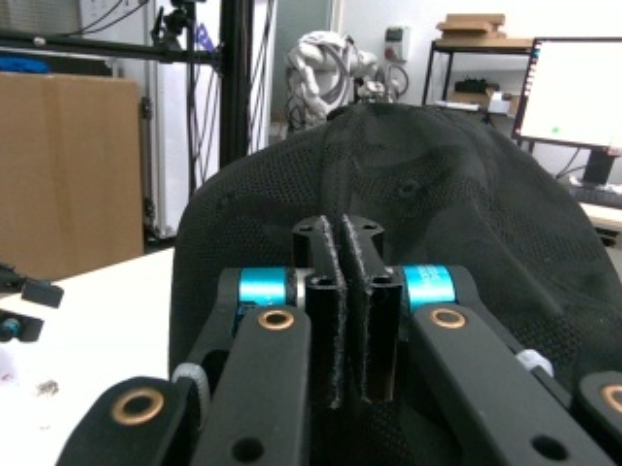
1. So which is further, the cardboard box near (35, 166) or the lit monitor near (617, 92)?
the cardboard box
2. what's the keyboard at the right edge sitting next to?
The lit monitor's stand
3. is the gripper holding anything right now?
No, the jaws are closed together with nothing visible between them, though they're right up against or in front of some black mesh fabric.
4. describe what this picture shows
A wrist-camera view of a black two-finger gripper with its jaws closed in front of a black mesh cap on a white table, with a cardboard box on the left and a white robot arm, shelf and lit monitor in the lab behind.
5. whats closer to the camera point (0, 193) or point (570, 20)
point (0, 193)
